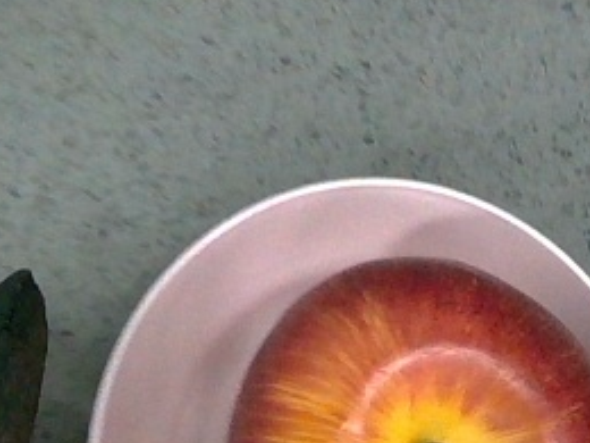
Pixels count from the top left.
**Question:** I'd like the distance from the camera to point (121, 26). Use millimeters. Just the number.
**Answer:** 282

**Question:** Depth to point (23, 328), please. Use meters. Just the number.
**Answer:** 0.096

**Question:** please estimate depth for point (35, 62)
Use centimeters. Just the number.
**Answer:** 27.6

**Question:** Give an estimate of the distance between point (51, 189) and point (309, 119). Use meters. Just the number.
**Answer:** 0.077

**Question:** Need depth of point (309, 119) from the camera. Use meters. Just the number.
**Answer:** 0.270

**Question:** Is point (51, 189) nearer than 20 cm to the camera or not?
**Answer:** no

